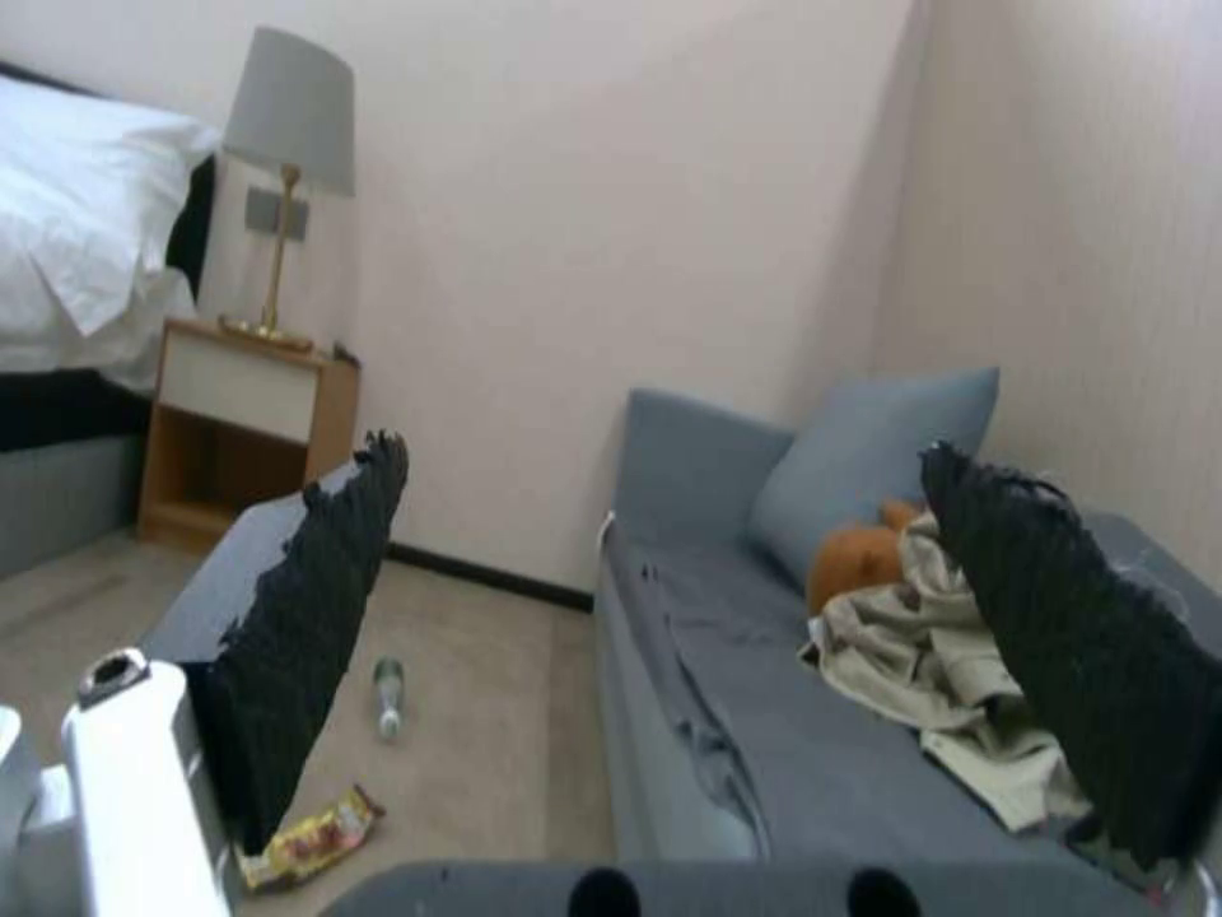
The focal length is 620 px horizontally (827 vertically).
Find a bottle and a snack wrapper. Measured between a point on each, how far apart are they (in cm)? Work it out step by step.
Bottle: pixel (387, 694), depth ~ 117.0 cm
Snack wrapper: pixel (312, 836), depth ~ 85.3 cm
Difference in the image plane ~ 5.9 cm
Depth difference = 117.0 - 85.3 = 31.7 cm
Straight-line distance = sqrt(difference in the image plane**2 + depth difference**2) = sqrt(5.9**2 + 31.7**2) = 32.2 cm
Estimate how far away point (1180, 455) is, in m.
1.007
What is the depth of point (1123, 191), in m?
1.186
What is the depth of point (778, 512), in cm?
160.2
